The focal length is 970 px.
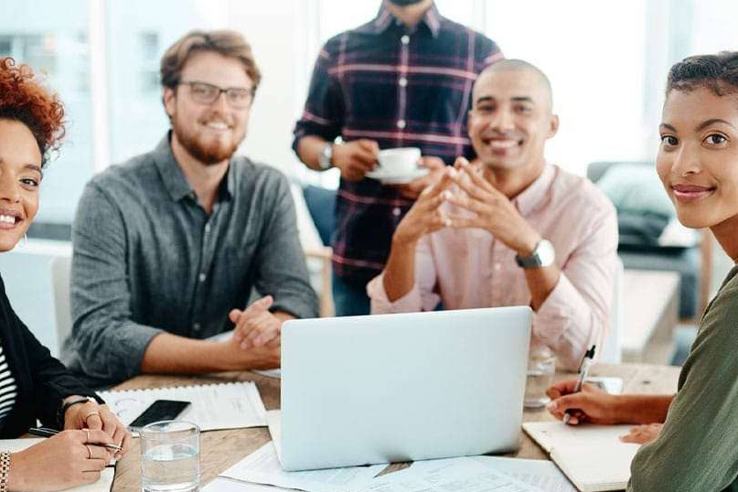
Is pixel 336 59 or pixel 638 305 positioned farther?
pixel 638 305

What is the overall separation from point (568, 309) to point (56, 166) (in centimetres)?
510

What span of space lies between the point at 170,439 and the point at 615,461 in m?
0.67

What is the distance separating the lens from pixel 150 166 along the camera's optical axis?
7.82 ft

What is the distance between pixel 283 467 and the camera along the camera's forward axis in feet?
4.79

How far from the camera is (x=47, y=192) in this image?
6.33 m

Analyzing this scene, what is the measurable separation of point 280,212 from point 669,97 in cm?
125

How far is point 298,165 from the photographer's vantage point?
19.2ft

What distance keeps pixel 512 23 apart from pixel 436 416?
436cm

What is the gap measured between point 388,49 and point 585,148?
8.91 feet

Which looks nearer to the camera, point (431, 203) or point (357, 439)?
point (357, 439)

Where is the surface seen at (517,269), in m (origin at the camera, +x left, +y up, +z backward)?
(-0.34, -0.05, -2.25)

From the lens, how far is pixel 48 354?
1780 millimetres

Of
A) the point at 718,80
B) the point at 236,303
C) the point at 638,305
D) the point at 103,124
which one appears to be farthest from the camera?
the point at 103,124

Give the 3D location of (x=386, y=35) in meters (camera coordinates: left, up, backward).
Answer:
(-0.05, 0.65, -2.98)

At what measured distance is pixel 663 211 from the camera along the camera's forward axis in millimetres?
4886

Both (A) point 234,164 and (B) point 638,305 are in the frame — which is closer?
(A) point 234,164

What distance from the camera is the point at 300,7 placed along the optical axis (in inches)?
231

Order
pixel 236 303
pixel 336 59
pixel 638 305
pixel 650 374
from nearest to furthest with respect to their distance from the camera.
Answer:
pixel 650 374 < pixel 236 303 < pixel 336 59 < pixel 638 305

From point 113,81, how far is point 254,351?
15.3 ft

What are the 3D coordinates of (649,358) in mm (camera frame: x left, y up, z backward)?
(-1138, -454, -3927)

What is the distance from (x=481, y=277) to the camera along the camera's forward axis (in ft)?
7.60

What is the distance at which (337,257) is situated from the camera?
306cm
